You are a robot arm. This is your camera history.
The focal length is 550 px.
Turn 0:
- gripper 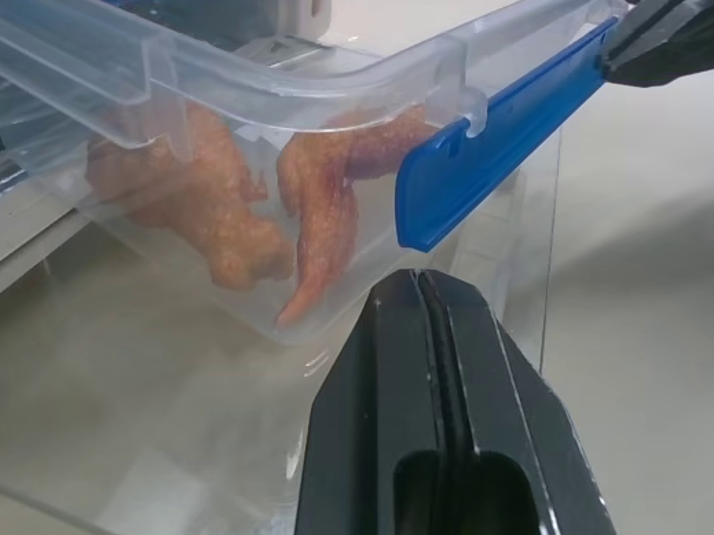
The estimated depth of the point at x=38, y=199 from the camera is 16 cm.
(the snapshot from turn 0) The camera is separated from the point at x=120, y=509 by 13 cm.
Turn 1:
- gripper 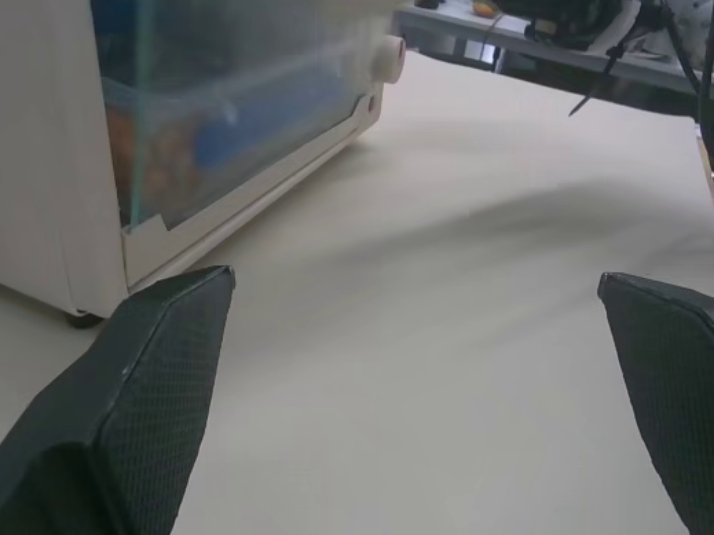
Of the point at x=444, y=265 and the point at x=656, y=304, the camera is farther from the point at x=444, y=265.
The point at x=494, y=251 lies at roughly 35 cm from the camera.
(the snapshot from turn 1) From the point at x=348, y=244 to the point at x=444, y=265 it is 6 cm.
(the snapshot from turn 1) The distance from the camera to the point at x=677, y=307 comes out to 8 cm.
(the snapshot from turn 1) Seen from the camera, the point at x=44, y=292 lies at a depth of 22 cm.
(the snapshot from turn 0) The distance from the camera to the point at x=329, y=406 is 6 cm.
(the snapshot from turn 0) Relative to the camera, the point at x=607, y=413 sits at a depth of 17 cm.
